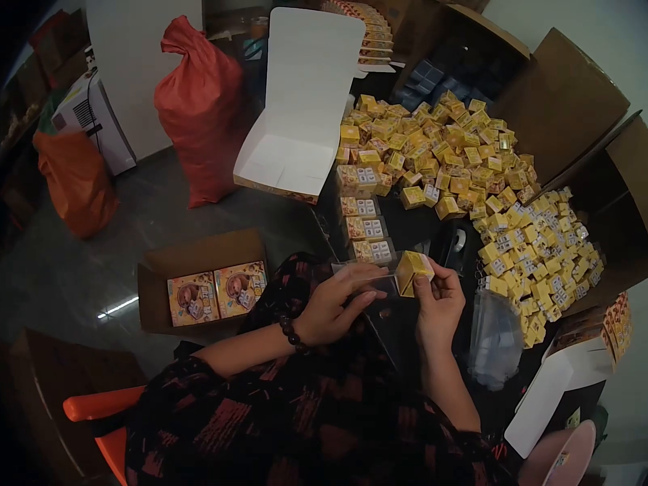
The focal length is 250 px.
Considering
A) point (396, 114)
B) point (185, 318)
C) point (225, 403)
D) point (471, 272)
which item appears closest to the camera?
point (225, 403)

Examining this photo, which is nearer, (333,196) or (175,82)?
(333,196)

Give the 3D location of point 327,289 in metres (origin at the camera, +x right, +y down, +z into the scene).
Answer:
(0.004, 0.059, 0.309)

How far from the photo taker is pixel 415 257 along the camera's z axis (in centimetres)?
33.0

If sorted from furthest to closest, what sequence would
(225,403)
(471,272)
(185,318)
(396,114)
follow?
(185,318), (396,114), (471,272), (225,403)

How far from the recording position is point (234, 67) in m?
0.686

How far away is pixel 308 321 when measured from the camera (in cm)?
31.2

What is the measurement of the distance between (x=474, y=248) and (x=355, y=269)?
1.405 feet

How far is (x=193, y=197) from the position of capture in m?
1.144

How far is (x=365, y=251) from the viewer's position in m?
0.485

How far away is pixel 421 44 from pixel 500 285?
0.852 m

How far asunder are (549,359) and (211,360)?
32.79 inches

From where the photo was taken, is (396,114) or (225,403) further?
(396,114)

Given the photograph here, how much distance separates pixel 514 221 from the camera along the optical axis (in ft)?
1.722

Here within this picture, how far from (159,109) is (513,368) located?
132.6 cm

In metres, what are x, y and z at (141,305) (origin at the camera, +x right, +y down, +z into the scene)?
(-0.563, 0.187, 0.593)

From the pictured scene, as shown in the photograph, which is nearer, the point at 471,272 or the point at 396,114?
the point at 471,272

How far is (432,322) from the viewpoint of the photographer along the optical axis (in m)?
0.298

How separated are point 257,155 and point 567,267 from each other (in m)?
0.904

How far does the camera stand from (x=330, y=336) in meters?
0.309

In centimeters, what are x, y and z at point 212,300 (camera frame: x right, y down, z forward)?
(-40.7, 20.5, 82.3)

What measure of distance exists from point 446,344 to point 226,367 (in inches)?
12.50

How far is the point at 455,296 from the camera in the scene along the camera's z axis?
0.995 ft
